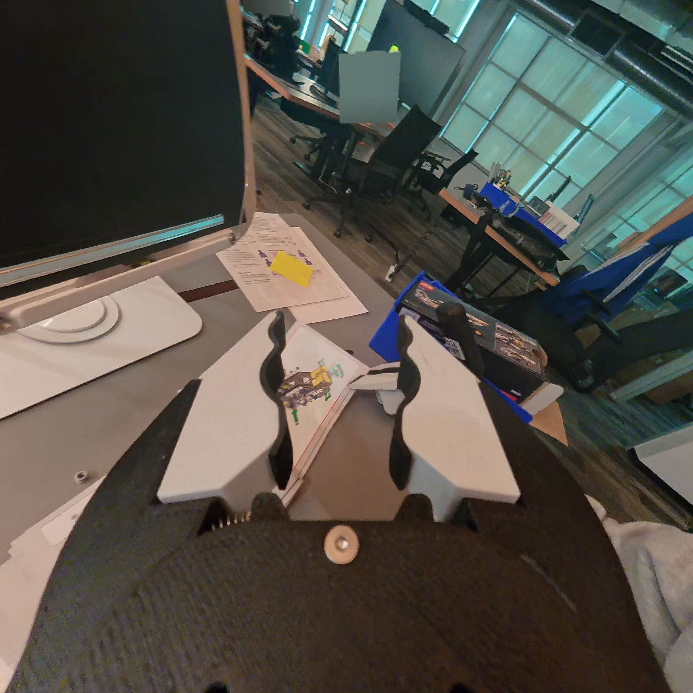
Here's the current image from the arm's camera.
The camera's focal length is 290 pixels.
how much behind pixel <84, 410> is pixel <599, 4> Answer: 304.9 cm
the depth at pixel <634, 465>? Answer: 237.8 cm
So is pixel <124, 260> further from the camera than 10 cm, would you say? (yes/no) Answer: yes
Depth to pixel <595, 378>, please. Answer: 163.7 cm
